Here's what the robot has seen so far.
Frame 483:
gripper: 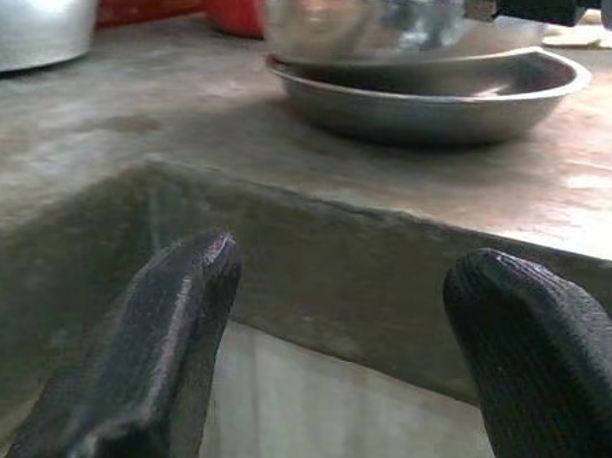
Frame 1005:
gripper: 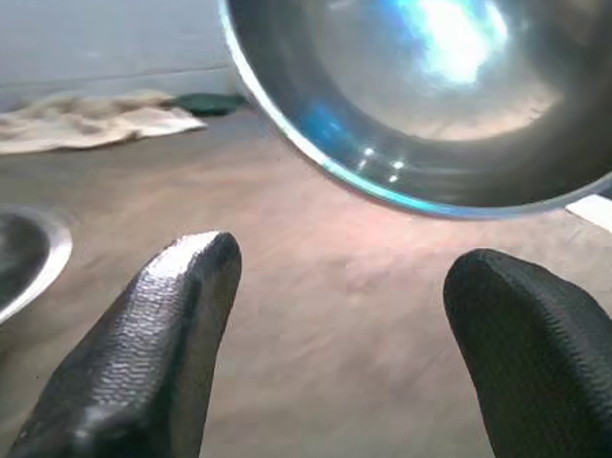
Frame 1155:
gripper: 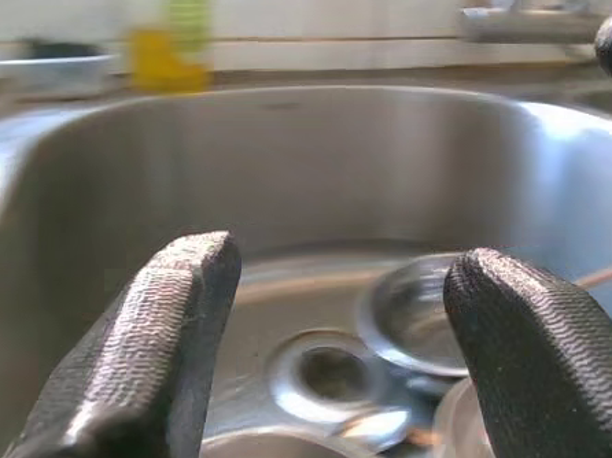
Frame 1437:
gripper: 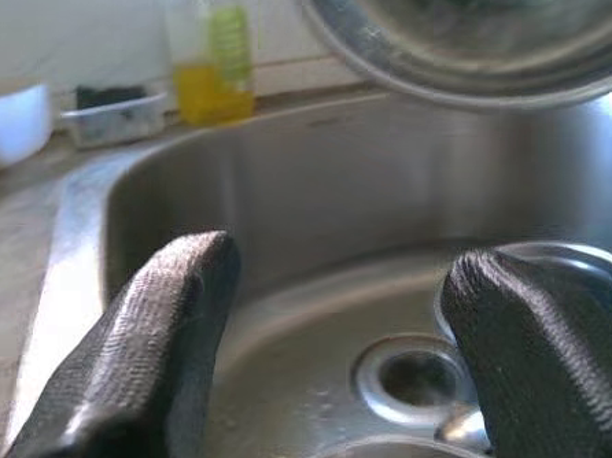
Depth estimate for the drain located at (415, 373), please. 484 mm
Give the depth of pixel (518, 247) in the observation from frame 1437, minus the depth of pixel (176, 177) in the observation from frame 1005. 83 mm
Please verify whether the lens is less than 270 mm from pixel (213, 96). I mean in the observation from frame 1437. no
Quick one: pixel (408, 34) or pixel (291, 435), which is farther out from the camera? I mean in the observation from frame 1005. pixel (408, 34)
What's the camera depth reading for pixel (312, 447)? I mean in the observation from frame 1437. 410 mm
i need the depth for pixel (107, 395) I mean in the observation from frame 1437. 62 mm
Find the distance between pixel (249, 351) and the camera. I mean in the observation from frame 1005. 209 mm
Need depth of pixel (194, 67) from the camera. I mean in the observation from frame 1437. 464 mm
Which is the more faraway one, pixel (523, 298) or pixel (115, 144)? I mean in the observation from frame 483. pixel (115, 144)
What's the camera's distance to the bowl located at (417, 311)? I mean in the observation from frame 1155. 495 mm
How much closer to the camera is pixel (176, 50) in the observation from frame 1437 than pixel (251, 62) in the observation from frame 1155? 80 mm
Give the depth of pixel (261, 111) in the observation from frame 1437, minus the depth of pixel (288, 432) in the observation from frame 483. 191 mm
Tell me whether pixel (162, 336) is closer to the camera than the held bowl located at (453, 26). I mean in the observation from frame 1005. yes
